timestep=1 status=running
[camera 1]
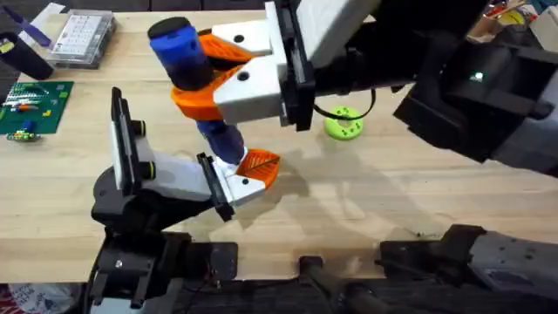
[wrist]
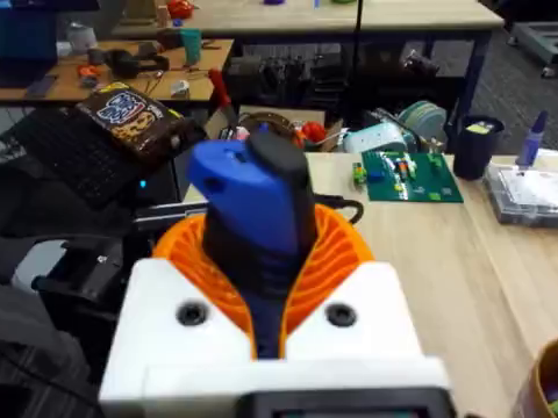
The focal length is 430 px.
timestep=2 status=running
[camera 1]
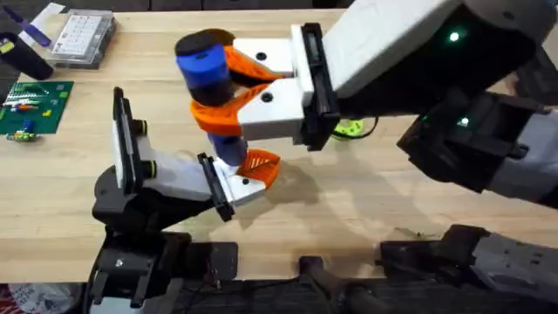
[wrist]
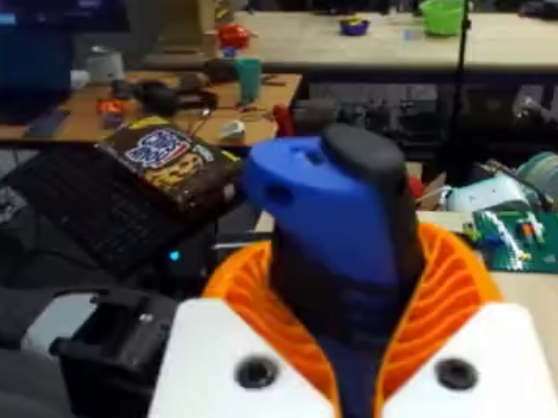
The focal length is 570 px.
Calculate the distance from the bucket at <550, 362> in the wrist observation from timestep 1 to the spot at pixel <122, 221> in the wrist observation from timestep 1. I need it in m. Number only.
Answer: 2.15
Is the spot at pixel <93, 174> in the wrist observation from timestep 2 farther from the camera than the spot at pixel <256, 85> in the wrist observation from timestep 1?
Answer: no
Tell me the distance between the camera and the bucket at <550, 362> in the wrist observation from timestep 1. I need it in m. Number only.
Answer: 0.46
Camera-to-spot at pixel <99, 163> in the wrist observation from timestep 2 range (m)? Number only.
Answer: 1.14
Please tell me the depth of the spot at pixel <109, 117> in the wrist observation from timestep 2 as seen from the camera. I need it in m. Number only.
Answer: 1.75
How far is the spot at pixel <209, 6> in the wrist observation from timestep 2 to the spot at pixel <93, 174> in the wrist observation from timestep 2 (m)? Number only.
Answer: 1.68
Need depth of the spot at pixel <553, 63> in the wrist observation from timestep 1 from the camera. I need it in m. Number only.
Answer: 3.52
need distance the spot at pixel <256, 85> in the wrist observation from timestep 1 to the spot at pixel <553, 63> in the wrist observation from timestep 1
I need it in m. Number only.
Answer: 2.44
